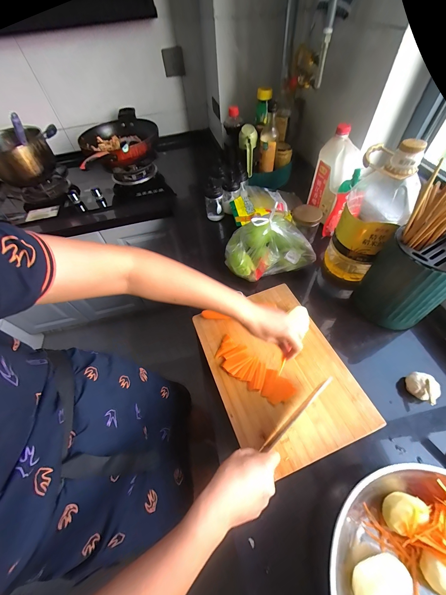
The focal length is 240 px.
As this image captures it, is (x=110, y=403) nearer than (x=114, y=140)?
Yes

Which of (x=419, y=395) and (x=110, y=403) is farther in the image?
(x=419, y=395)

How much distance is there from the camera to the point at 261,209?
73.6 cm

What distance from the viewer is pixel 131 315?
135.4 cm

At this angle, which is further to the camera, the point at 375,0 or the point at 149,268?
the point at 375,0

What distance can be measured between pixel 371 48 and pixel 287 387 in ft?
3.026

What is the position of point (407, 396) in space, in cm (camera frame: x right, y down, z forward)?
(38.6, 20.7, 49.4)

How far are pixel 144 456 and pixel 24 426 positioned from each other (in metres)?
0.297

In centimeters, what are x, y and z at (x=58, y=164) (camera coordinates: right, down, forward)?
(-71.3, -57.7, 102.0)

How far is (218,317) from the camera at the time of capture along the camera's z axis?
1.924 ft

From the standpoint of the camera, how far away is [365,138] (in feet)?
2.213

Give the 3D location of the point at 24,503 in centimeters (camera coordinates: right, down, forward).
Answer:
(-20.6, 21.4, 24.5)

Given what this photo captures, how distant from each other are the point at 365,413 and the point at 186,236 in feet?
2.724

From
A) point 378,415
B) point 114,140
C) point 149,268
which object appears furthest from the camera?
point 114,140

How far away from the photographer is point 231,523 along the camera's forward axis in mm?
298

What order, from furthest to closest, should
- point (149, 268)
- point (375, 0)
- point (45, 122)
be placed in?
1. point (45, 122)
2. point (375, 0)
3. point (149, 268)

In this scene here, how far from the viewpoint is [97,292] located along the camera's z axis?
0.305 metres

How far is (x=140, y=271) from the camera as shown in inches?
12.97

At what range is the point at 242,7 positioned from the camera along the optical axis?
81.3 cm

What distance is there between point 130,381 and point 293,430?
338 mm

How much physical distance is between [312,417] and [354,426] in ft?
0.252

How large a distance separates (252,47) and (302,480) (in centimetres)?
138.4

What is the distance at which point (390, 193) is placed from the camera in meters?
0.481
